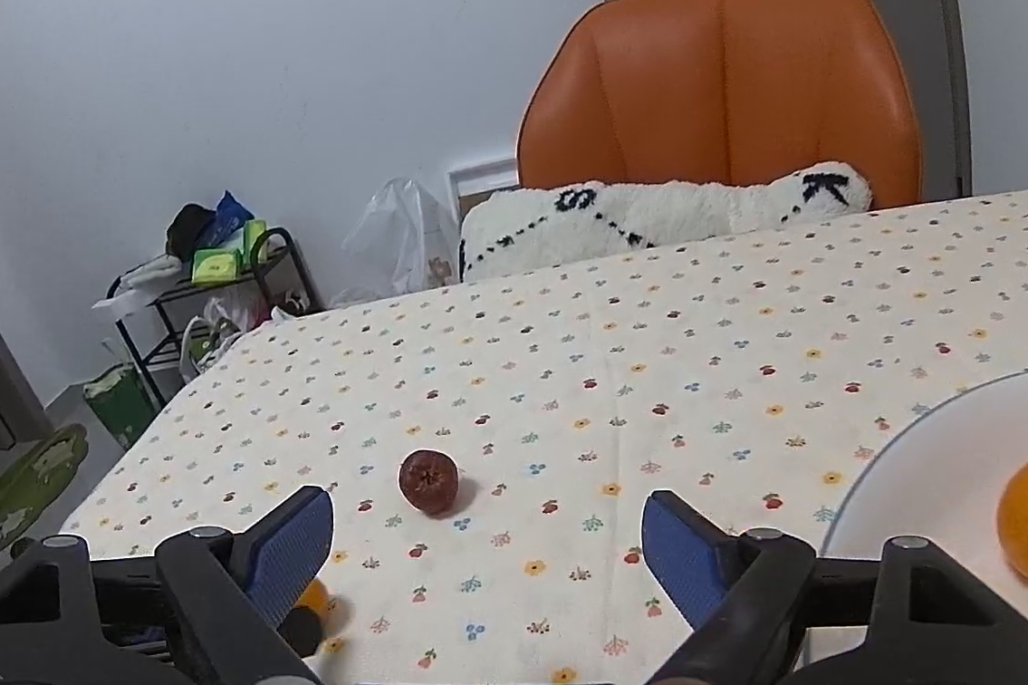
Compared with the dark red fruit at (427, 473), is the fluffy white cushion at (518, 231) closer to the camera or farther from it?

Farther.

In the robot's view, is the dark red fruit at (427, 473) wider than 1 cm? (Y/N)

Y.

